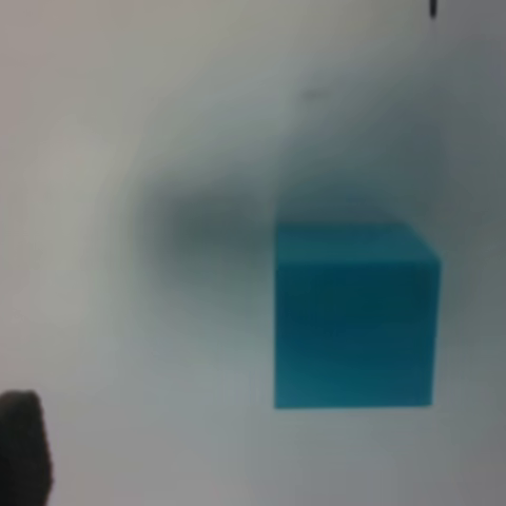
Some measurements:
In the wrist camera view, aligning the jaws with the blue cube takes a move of 0.019 m to the right and 0.004 m up.
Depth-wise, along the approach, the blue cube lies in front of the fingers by 0.047 m.
